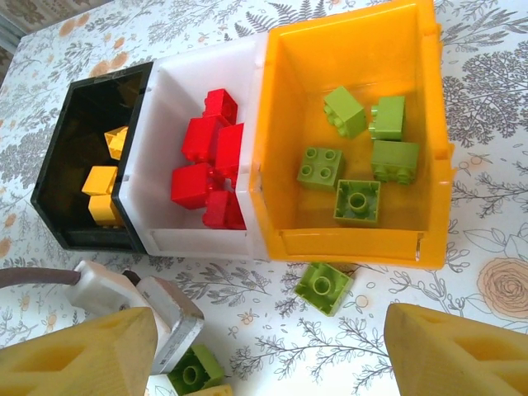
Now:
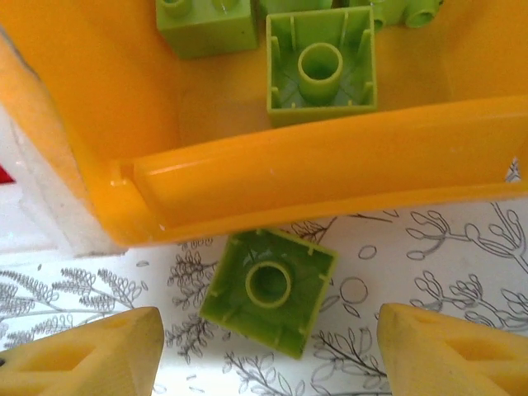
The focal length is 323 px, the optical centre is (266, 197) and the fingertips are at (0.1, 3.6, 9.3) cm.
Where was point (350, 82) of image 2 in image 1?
[368, 208]
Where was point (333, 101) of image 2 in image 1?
[360, 216]
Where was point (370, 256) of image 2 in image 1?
[372, 287]
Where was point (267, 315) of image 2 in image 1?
[320, 298]
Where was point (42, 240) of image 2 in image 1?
[244, 251]
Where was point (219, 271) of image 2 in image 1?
[304, 277]
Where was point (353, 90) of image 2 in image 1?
[369, 212]
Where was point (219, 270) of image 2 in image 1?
[304, 276]
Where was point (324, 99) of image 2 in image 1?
[356, 214]
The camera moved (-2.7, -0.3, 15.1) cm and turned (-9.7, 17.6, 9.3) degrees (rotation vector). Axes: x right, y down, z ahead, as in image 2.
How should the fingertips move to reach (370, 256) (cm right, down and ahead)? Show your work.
Same point in image 1: (372, 287)
Lens distortion: small
Without the rotation = (372, 287) rotated by (9.7, -17.6, -9.3) degrees = (276, 218)
Disparity in x = 276 - 370 = -94 px
Pixels from centre = 276 - 266 = 10 px
Depth = (focal length * move right - pixels from centre * move ahead) / disparity = (323 * (-2.7) - 10 * 15.1) / (-94) = (-872.1 - 151) / (-94) = -1023.1 / (-94) = 10.9 cm
Right of the camera = (x - centre x) * depth / focal length = (370 - 266) * 10.9 / 323 = 3.5 cm
Down from the camera = (y - centre y) * depth / focal length = (256 - 197) * 10.9 / 323 = 2.0 cm
Offset = (right, down, depth) - fingertips = (3.5, 2.0, 10.9) - (0.1, 3.6, 9.3) = (3.4, -1.6, 1.6) cm
Is that point where the fingertips would close? no
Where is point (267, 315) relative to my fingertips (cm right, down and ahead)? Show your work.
Same point in image 1: (320, 298)
Lens distortion: small
Without the rotation = (320, 298) rotated by (9.7, -17.6, -9.3) degrees = (231, 238)
Disparity in y = 238 - 315 = -77 px
Pixels from centre = 238 - 197 = 41 px
Depth = (focal length * move down - pixels from centre * move ahead) / disparity = (323 * (-0.3) - 41 * 15.1) / (-77) = (-96.9 - 619.1) / (-77) = -716 / (-77) = 9.3 cm
Right of the camera = (x - centre x) * depth / focal length = (267 - 266) * 9.3 / 323 = 0.0 cm
Down from the camera = (y - centre y) * depth / focal length = (315 - 197) * 9.3 / 323 = 3.4 cm
Offset = (right, down, depth) - fingertips = (0.0, 3.4, 9.3) - (0.1, 3.6, 9.3) = (-0.1, -0.2, 0.0) cm
Is that point where the fingertips would close? yes
